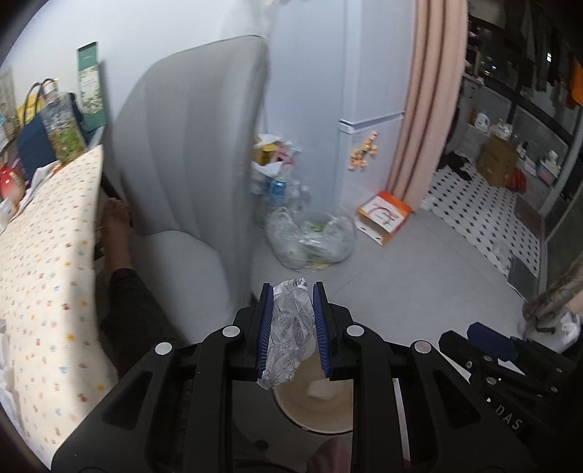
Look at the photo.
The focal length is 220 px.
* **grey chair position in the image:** (190, 153)
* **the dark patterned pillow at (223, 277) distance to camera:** Not in frame.
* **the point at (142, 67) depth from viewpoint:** 54.2 centimeters.
